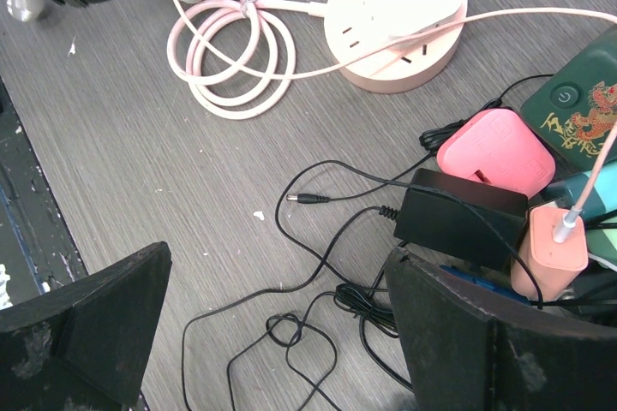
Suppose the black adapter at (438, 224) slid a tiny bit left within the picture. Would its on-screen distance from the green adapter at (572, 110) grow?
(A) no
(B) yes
B
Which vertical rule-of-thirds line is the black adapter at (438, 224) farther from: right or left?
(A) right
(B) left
B
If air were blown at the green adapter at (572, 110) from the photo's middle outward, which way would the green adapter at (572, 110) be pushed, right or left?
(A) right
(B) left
A
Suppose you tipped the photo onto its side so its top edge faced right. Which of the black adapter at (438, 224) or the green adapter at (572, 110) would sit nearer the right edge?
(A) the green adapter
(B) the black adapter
A
